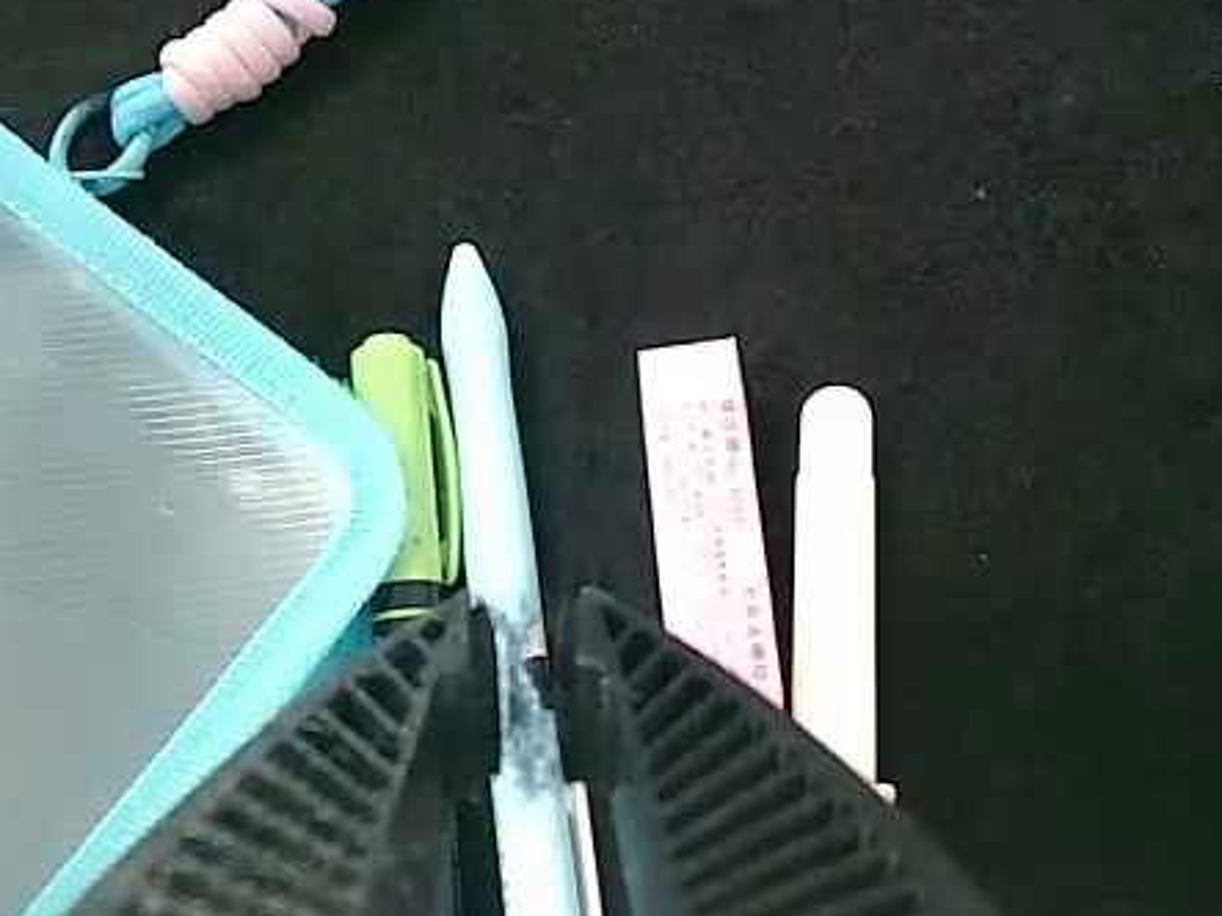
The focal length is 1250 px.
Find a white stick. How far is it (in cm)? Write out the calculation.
Location: (834, 544)
Edge pixels: (795, 586), (875, 586)
Apparent size = 875 - 795 = 80 px
Actual size: about 1.2 cm
Depth = focal length * actual size / apparent size = 1250 * 1.2 / 80 = 18.8 cm
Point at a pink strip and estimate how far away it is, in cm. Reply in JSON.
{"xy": [704, 531], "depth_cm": 19.7}
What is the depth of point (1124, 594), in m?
0.192
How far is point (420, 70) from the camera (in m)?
0.237
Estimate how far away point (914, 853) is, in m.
0.097
